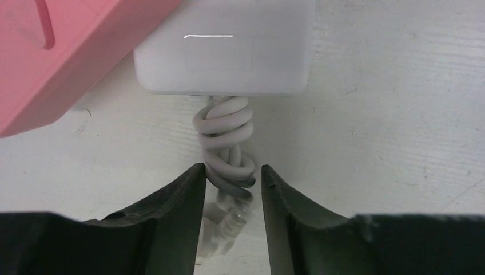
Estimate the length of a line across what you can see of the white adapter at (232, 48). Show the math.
Actual span ≈ 7.3 cm
Opposite edges: (135, 48), (309, 48)
Span in the image = 309 - 135 = 174 px
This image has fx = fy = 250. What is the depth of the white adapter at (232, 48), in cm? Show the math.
Distance from the camera = focal length × actual span / span in the image = 250 × 7.3 / 174 = 10.5 cm
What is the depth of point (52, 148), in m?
0.166
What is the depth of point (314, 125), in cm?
14.6
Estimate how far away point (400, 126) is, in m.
0.142
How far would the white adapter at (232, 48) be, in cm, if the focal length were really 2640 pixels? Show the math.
Distance from the camera = focal length × actual span / span in the image = 2640 × 7.3 / 174 = 110.8 cm
